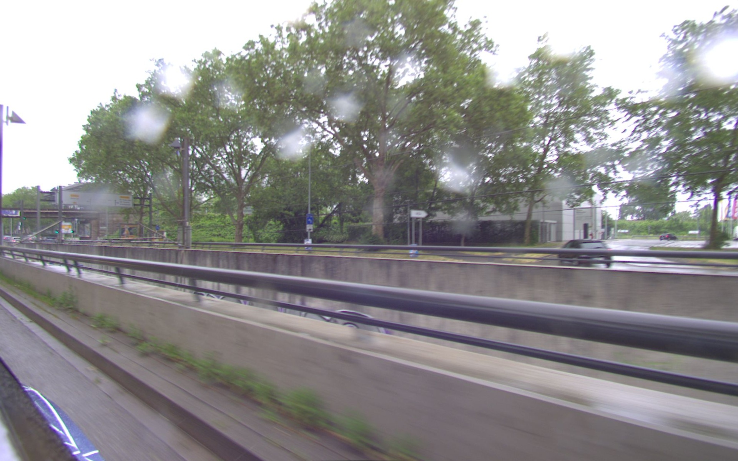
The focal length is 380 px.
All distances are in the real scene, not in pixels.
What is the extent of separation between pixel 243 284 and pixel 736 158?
3561 cm

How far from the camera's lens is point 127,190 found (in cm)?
5821

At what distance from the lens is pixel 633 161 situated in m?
30.6

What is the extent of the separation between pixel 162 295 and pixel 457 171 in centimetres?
2902

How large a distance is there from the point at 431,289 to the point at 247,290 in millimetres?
9515

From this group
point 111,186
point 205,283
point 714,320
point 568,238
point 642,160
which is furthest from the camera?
point 111,186

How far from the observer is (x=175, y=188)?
189 feet

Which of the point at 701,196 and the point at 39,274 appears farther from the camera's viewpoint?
the point at 701,196

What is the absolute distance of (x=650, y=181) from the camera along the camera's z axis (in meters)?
28.3

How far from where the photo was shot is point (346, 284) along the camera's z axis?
13.2 meters

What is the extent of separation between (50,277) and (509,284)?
10.4 metres

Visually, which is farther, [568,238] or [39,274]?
[568,238]

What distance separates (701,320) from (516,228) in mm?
34940

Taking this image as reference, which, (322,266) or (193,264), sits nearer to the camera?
(322,266)

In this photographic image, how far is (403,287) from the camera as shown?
1161 cm

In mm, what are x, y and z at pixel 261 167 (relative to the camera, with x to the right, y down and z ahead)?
(-11936, -7005, 44984)

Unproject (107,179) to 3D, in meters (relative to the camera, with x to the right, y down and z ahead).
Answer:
(-34.51, -6.47, 51.66)

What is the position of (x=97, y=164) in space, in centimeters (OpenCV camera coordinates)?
(-3279, -769, 4722)

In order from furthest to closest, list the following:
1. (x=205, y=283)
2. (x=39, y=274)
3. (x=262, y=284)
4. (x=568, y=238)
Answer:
1. (x=568, y=238)
2. (x=205, y=283)
3. (x=262, y=284)
4. (x=39, y=274)

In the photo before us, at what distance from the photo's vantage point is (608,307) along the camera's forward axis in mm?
8169

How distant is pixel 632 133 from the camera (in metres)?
31.0

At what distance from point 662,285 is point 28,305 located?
41.2 ft

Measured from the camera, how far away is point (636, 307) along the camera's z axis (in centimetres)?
786
